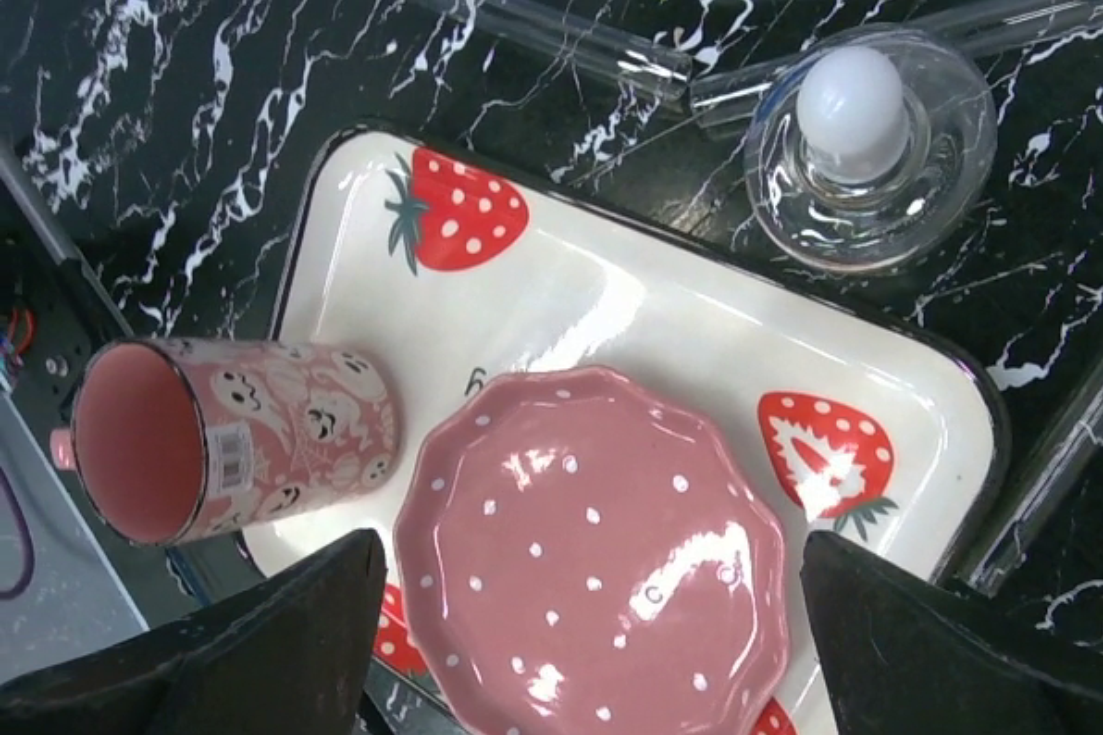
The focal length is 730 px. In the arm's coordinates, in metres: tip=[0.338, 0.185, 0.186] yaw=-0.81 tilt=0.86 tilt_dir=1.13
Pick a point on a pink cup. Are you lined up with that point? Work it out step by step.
Pink cup: at (195, 437)
Where the gripper would land if it went straight down: (743, 468)
Gap right in the picture ≈ -0.196 m
Gap up in the picture ≈ 0.015 m
Picture right, in the arm's axes = (cos(yaw), sin(yaw)) = (cos(-0.81), sin(-0.81)) = (0.689, -0.724)
Picture up, in the arm's axes = (-sin(yaw), cos(yaw)) = (0.724, 0.689)
Move = gap right × picture right + gap up × picture up = -0.196 × (0.689, -0.724) + 0.015 × (0.724, 0.689) = (-0.124, 0.152) m
Target = tip + move = (0.338, 0.185) + (-0.124, 0.152) = (0.214, 0.337) m
Distance to move = √((-0.124)² + 0.152²) = 0.196 m
Lined up (within 0.02 m)? 0.196 ≥ 0.02, so no
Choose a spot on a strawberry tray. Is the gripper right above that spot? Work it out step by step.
Strawberry tray: at (441, 265)
Where the gripper would land if it went straight down: (743, 468)
Gap right in the picture ≈ -0.157 m
Gap up in the picture ≈ 0.093 m
Picture right, in the arm's axes = (cos(yaw), sin(yaw)) = (cos(-0.81), sin(-0.81)) = (0.689, -0.724)
Picture up, in the arm's axes = (-sin(yaw), cos(yaw)) = (0.724, 0.689)
Move = gap right × picture right + gap up × picture up = -0.157 × (0.689, -0.724) + 0.093 × (0.724, 0.689) = (-0.041, 0.178) m
Target = tip + move = (0.338, 0.185) + (-0.041, 0.178) = (0.297, 0.363) m
Distance to move = √((-0.041)² + 0.178²) = 0.183 m
Lined up (within 0.02 m)? 0.183 ≥ 0.02, so no
